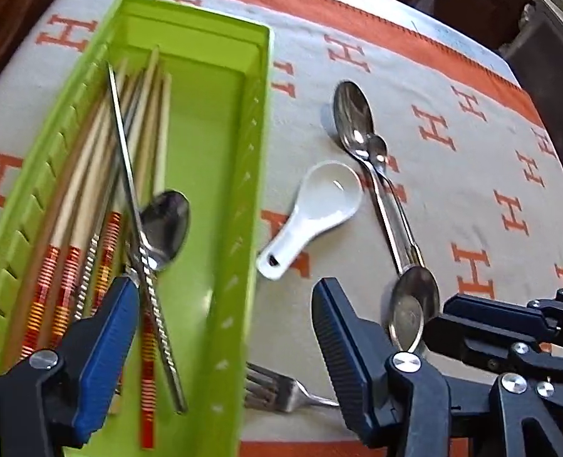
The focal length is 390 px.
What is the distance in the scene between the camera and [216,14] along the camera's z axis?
0.247 metres

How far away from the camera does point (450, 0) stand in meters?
0.893

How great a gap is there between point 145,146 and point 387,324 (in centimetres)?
18.9

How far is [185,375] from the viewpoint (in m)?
0.180

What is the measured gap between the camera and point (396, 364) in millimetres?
82

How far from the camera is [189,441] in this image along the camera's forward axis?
6.48 inches

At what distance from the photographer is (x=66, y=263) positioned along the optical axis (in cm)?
17.2

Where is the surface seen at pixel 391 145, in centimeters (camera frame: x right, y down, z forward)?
(9.6, -6.9, 31.7)

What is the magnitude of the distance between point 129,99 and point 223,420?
0.669 feet

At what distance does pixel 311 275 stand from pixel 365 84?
20.8cm

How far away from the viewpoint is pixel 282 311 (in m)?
0.216

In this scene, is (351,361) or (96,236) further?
(96,236)

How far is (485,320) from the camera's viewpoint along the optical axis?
177mm

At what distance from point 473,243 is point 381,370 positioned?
0.263 meters

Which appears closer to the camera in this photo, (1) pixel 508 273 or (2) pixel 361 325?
(2) pixel 361 325

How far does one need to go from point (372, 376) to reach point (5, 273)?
6.10 inches

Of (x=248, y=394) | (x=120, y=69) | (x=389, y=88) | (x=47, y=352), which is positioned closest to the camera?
(x=47, y=352)

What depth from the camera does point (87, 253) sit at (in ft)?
0.589

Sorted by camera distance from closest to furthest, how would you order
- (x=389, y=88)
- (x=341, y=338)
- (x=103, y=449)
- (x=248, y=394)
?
(x=341, y=338) < (x=103, y=449) < (x=248, y=394) < (x=389, y=88)

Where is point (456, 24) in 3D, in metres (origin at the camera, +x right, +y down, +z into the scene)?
(0.557, -0.588, 0.962)

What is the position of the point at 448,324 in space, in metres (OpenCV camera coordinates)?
(0.084, 0.049, 0.176)

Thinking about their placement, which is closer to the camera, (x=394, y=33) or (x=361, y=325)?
(x=361, y=325)

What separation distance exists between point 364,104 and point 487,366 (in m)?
0.216
